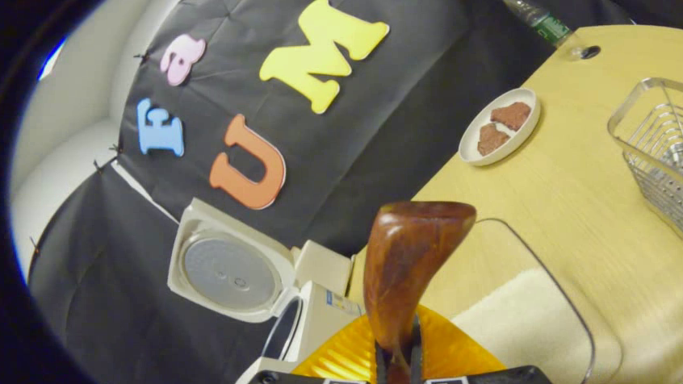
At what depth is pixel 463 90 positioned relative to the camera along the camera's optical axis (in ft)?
1.881

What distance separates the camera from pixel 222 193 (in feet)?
2.913

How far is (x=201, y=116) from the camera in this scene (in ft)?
2.631

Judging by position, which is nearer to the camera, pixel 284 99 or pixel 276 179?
pixel 284 99

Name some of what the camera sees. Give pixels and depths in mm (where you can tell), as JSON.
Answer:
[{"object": "wooden table", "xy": [601, 232], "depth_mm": 144}, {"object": "cooker", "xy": [262, 288], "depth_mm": 411}, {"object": "green-labelled bottle", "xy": [537, 18]}, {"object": "white plate", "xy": [501, 126], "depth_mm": 448}, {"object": "wooden spoon", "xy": [408, 265], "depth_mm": 75}]

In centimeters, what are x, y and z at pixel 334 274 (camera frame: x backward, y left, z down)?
(-63.9, 2.3, 24.0)

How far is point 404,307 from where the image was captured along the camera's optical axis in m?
0.082

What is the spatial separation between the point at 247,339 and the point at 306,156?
76.3 centimetres

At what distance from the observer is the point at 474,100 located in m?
0.577

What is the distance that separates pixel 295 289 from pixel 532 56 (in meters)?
0.844

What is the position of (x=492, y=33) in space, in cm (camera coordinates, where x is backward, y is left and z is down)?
(-47.2, -36.4, -49.2)

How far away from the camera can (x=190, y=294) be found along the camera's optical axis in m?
0.393

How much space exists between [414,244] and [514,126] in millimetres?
475

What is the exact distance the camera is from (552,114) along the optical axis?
0.318 meters

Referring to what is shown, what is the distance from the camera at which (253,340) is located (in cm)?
77.0

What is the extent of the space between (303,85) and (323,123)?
0.478 ft

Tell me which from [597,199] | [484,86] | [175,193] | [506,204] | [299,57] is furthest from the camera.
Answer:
[175,193]

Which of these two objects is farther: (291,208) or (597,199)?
(291,208)
